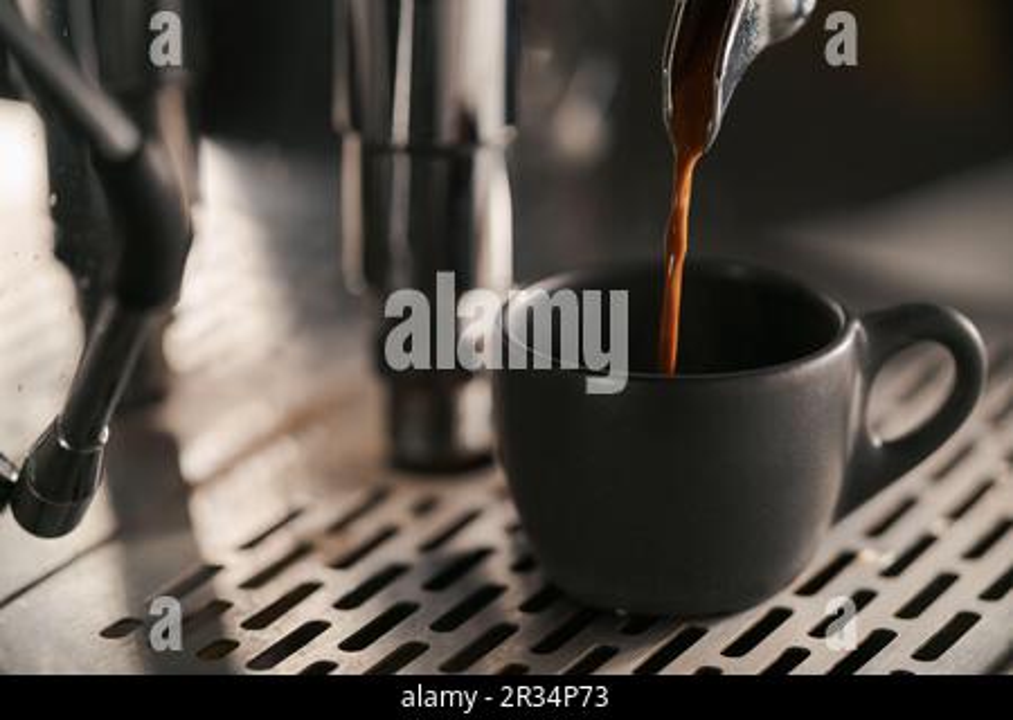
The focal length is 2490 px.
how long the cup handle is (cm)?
4.1
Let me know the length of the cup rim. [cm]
6.5
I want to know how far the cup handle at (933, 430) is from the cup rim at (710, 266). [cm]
5.1
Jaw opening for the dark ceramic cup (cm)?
6.0
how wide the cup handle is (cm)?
2.0
